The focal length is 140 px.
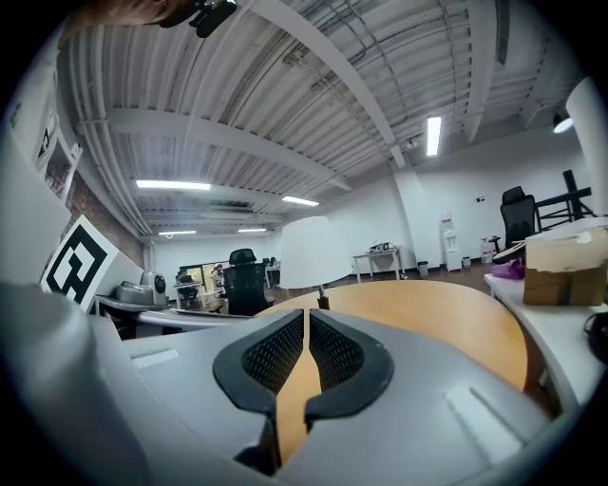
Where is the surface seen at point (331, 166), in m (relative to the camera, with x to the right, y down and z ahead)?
(0.630, -1.802, 3.325)

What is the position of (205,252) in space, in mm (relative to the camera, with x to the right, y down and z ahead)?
(-3684, 505, 4598)

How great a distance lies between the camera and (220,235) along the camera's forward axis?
481.7cm

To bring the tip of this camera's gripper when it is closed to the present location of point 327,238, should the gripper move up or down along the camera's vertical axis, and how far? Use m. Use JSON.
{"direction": "up", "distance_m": 0.052}

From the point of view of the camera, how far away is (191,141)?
1600mm

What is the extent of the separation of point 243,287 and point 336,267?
149.1cm

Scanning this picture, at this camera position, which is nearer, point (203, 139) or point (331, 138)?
point (203, 139)

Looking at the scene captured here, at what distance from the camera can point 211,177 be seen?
2637 millimetres

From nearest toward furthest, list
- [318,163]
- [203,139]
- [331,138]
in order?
[203,139] < [331,138] < [318,163]

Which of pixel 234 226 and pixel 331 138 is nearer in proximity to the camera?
pixel 331 138

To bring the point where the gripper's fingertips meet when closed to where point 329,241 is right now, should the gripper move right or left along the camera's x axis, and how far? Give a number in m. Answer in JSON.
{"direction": "right", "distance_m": 0.065}

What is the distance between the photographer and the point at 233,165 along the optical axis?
2.51 metres

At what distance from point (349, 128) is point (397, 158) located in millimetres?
1374

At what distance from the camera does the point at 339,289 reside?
0.92 meters

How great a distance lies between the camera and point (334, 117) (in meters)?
1.84

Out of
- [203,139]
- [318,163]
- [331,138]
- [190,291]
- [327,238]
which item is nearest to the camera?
[327,238]

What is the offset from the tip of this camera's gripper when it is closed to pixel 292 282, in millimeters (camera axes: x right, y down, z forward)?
(-27, 57, 238)

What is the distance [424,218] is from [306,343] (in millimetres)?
3805

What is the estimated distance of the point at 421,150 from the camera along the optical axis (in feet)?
8.67

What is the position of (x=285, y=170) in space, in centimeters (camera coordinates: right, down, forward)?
(-48.0, -159.7, 314.0)

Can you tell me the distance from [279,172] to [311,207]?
2224 millimetres

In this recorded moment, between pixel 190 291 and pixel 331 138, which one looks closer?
pixel 331 138

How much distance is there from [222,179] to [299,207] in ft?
9.87

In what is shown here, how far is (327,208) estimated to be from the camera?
15.641 ft

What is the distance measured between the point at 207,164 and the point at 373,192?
4.08 metres

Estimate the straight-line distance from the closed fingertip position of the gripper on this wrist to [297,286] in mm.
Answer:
231

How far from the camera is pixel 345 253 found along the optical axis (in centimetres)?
37.1
